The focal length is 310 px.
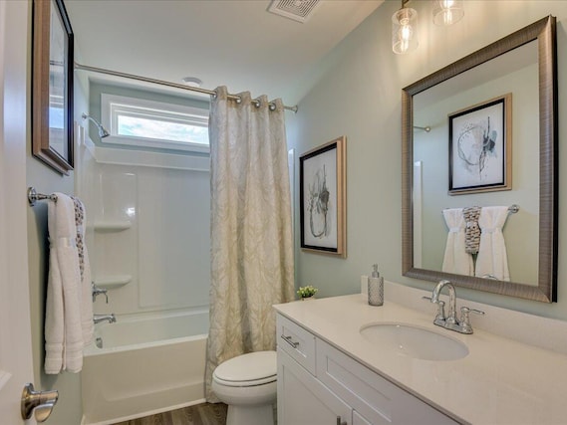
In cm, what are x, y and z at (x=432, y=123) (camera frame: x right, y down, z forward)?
(68, -40, 139)

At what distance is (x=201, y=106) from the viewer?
127 inches

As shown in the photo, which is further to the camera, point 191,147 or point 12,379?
point 191,147

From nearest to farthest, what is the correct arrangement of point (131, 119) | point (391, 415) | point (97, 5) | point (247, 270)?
point (391, 415), point (97, 5), point (247, 270), point (131, 119)

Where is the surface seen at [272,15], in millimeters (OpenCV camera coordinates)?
(-58, -1110, 1756)

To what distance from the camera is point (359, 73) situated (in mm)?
1871

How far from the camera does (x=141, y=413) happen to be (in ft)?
6.83

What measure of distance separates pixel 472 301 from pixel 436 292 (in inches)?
6.2

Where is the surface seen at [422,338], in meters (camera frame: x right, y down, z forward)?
(0.55, 0.50, 1.21)

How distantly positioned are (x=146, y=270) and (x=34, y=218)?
1.97 m

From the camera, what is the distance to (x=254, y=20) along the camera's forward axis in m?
1.80

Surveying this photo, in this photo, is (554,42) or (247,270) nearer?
(554,42)

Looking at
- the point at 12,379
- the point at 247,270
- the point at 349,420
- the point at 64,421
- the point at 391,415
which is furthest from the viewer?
the point at 247,270

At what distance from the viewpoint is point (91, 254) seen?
2.45 metres

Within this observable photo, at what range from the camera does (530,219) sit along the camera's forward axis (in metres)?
1.01

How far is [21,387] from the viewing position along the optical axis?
2.01ft

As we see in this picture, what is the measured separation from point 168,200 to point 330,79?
186cm

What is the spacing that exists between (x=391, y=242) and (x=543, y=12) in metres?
1.07

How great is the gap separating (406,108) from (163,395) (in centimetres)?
233

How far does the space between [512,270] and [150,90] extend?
3.07 metres

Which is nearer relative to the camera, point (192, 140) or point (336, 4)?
point (336, 4)

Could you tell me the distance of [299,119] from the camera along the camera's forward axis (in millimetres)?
2612

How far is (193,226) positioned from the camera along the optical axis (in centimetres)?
314
